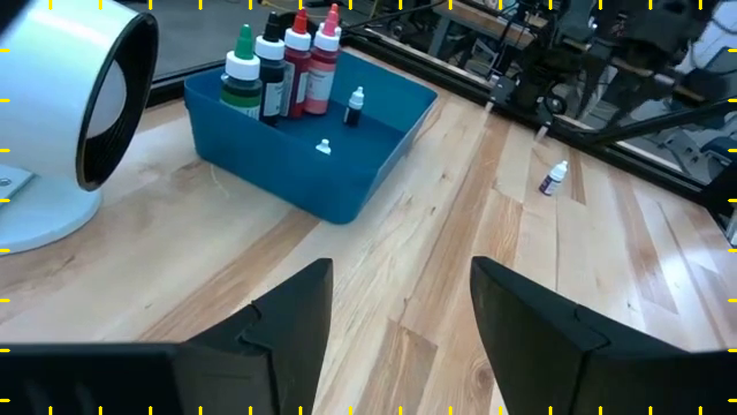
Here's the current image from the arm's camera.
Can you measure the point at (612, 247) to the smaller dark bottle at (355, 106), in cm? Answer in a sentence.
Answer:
The distance of the point at (612, 247) from the smaller dark bottle at (355, 106) is about 36.1 cm.
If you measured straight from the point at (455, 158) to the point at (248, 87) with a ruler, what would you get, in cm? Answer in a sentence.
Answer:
As the crow flies, the point at (455, 158) to the point at (248, 87) is 29.4 cm.
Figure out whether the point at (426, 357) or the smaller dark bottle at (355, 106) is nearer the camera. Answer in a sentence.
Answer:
In the comparison between the smaller dark bottle at (355, 106) and the point at (426, 357), the closer to the camera is the point at (426, 357).
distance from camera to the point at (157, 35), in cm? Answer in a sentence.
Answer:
Along the camera's viewing axis, the point at (157, 35) is 23.1 cm out.
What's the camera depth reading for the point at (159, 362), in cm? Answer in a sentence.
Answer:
The point at (159, 362) is at a depth of 3.5 cm.
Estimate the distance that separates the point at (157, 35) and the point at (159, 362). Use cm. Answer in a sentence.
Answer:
As the crow flies, the point at (157, 35) to the point at (159, 362) is 25.8 cm.
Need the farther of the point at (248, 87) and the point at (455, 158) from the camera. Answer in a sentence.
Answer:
In this photo, of the point at (248, 87) and the point at (455, 158), the more distant one is the point at (455, 158).
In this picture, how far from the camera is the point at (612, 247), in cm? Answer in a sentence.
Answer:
Along the camera's viewing axis, the point at (612, 247) is 45.2 cm out.
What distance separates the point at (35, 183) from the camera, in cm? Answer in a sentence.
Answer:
From where the picture was taken, the point at (35, 183) is about 25.8 cm away.
